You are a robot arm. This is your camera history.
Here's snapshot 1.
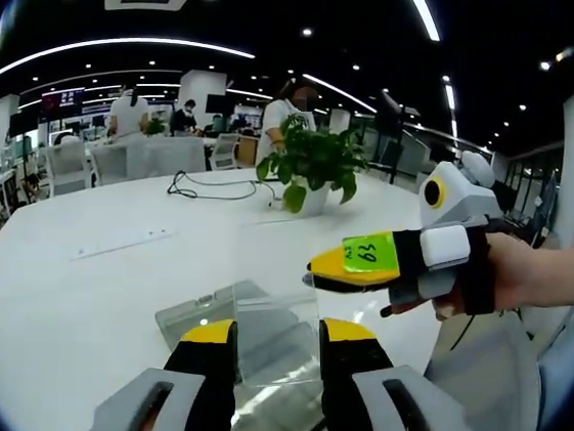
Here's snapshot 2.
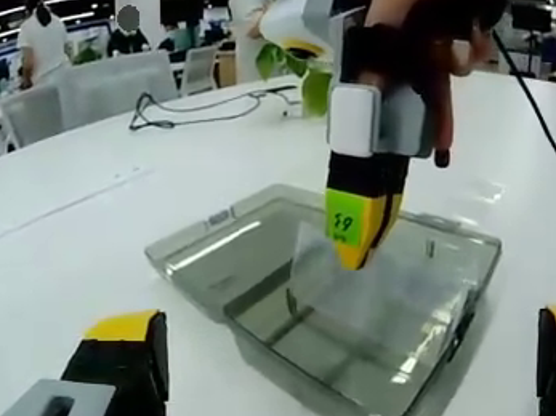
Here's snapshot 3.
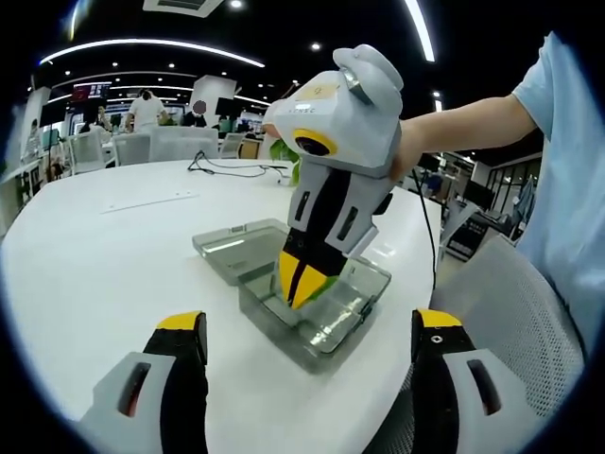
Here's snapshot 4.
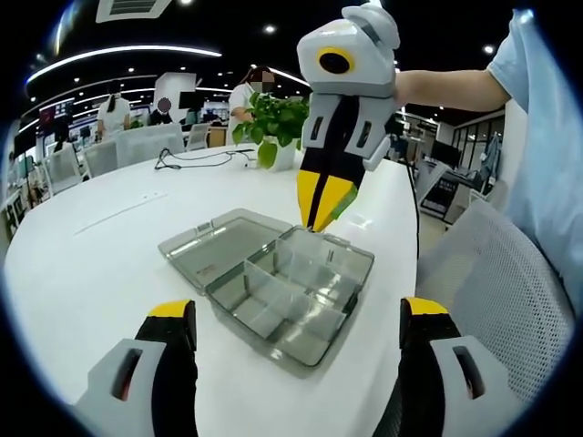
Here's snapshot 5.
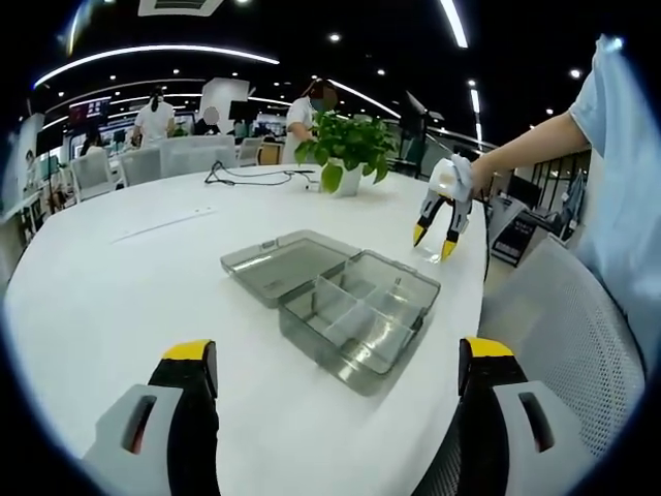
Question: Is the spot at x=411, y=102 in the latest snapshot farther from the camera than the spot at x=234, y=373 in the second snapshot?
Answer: Yes

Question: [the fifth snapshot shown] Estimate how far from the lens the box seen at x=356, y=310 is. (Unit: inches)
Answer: 8.0 inches

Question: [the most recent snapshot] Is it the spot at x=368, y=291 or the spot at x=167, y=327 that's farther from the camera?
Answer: The spot at x=368, y=291

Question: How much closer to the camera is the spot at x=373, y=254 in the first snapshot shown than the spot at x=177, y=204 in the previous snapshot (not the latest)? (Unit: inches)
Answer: 10.8 inches

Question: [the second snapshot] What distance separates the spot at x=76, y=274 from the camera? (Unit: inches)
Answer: 11.7 inches

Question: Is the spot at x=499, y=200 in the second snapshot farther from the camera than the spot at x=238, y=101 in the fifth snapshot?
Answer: No

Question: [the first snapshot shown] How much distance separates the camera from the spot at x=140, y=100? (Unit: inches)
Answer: 62.8 inches

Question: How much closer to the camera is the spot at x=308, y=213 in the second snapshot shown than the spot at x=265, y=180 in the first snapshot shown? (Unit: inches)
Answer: 28.4 inches

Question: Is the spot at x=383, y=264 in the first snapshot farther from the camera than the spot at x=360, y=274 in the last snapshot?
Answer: No

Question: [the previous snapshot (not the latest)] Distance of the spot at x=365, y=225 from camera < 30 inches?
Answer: Yes

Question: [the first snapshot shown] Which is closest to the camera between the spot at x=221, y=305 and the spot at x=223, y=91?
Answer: The spot at x=221, y=305

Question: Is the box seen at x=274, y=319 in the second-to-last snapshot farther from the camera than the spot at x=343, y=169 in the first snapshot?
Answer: No

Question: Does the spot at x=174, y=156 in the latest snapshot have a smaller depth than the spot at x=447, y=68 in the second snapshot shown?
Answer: No

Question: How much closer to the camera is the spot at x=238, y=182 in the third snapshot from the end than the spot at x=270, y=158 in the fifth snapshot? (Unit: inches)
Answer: 127.1 inches

